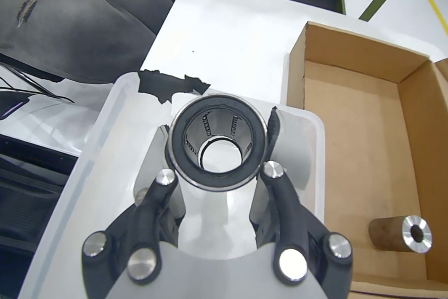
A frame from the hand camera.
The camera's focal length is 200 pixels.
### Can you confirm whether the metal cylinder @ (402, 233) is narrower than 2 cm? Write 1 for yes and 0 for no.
0

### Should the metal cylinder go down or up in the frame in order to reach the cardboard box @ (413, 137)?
Up.

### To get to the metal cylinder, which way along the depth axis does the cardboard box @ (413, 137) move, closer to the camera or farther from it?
Closer.

